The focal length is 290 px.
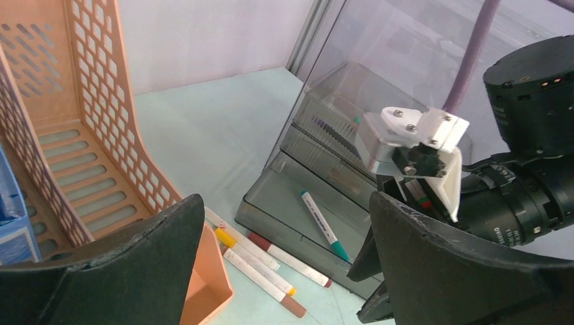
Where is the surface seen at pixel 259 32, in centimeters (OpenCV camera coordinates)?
(-6.2, -27.9, 61.7)

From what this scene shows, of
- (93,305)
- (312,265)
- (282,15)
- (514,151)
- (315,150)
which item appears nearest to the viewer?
(93,305)

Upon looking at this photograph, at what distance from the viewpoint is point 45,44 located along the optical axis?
305 millimetres

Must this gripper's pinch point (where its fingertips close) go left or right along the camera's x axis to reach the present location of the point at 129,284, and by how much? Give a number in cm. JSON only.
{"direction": "left", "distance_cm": 4.3}

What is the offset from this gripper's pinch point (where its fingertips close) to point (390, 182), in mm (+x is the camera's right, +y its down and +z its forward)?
(80, -3, 74)

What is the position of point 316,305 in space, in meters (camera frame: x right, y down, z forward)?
(0.034, 0.173, 0.354)

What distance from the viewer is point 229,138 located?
49.7 centimetres

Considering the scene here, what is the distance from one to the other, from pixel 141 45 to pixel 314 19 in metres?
0.420

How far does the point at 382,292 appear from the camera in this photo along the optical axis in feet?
0.743

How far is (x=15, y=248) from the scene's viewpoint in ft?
0.524

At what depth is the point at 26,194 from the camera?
0.298m

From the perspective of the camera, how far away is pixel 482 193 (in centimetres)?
19.8

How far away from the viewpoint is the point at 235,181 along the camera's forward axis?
1.437 feet

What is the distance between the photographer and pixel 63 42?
314 millimetres

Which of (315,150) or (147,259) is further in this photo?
(315,150)

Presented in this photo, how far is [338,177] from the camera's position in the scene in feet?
1.361

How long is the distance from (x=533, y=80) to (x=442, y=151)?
6.3cm

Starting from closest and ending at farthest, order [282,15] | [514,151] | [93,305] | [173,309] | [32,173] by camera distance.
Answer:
1. [93,305]
2. [173,309]
3. [514,151]
4. [32,173]
5. [282,15]

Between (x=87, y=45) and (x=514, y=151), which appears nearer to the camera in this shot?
(x=514, y=151)

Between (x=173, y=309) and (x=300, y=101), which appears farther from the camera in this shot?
(x=300, y=101)

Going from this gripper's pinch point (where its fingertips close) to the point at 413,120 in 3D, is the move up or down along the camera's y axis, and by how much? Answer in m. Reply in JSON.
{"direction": "up", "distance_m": 0.044}

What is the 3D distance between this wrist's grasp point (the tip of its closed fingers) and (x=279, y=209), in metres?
0.287

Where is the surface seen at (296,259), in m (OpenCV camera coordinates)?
(0.010, 0.125, 0.379)

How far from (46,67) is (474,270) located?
42.3 cm

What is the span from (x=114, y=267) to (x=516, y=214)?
22.2 centimetres

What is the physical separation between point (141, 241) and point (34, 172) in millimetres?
286

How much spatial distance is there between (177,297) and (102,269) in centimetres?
5.3
